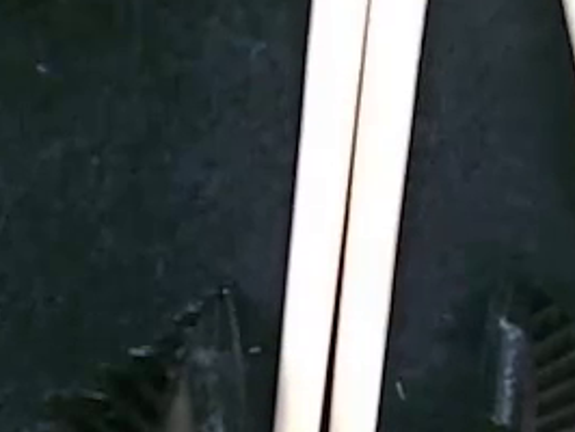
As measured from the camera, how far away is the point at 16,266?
11.7 cm

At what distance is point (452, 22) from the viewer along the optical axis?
0.105 metres

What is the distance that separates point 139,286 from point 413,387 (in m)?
0.037

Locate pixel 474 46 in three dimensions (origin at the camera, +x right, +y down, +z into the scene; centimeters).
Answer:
(2.0, -1.9, 10.6)

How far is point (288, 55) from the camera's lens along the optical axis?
106 mm

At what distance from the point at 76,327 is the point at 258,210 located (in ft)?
0.089

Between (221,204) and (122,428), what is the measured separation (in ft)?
0.090

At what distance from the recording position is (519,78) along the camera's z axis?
0.108 meters

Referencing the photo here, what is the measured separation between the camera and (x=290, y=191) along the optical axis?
113mm

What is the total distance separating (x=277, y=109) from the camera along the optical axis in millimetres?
109

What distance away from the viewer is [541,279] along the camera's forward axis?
4.65 inches

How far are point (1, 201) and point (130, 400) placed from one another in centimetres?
2.8

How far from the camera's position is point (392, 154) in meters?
0.111

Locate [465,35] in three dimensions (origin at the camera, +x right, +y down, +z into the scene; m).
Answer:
(0.019, -0.020, 0.106)

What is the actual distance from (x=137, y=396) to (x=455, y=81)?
0.049 metres

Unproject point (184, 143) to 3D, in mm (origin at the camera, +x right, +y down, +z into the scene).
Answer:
(-12, -8, 111)

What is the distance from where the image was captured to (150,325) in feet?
0.395

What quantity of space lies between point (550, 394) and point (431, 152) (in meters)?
0.030
